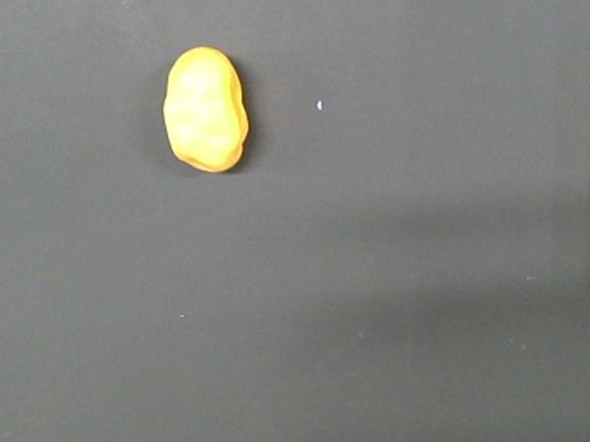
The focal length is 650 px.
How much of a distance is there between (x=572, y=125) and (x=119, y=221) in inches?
15.31

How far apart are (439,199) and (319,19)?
0.581 feet

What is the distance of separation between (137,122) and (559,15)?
35.0 cm

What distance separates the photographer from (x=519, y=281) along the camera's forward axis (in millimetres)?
561

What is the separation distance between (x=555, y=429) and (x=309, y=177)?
33.5cm

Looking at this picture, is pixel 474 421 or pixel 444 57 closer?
pixel 444 57

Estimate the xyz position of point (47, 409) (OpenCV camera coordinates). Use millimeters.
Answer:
(-230, 176, 602)

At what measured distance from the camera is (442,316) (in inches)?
22.46

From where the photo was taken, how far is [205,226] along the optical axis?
55.7 cm

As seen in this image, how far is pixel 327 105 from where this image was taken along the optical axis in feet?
1.741

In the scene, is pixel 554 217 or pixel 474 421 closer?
pixel 554 217

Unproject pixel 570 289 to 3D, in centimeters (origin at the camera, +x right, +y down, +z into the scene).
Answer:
(24.5, 6.1, 56.1)

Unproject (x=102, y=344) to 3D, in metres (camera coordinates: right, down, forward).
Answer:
(-0.173, 0.112, 0.585)

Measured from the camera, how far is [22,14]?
1.707 ft

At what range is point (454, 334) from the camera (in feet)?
1.884

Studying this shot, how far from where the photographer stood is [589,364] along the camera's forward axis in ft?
1.895

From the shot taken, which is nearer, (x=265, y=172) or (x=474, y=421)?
(x=265, y=172)

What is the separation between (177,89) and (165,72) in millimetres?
48

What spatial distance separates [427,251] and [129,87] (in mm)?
284

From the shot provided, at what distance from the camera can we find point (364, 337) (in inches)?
22.73

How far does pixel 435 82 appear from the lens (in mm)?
523
